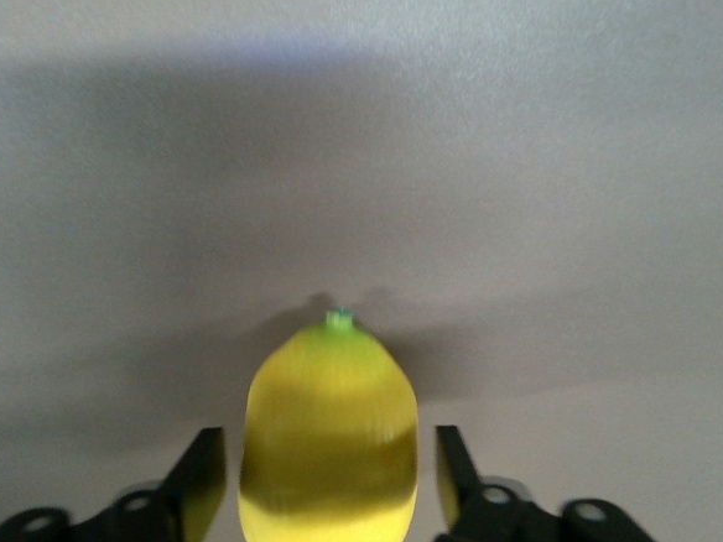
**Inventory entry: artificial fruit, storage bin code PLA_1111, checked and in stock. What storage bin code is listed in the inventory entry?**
PLA_1111

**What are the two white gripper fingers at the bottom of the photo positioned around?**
The gripper fingers are black, not white, and they're on either side of a yellow lemon-like fruit.

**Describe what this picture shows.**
A yellow lemon-like fruit with a green tip sits between two black gripper fingers against a plain grayish surface with soft shadows.

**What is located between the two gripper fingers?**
A yellow lemon-like fruit

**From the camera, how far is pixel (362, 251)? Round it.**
Approximately 16 cm.

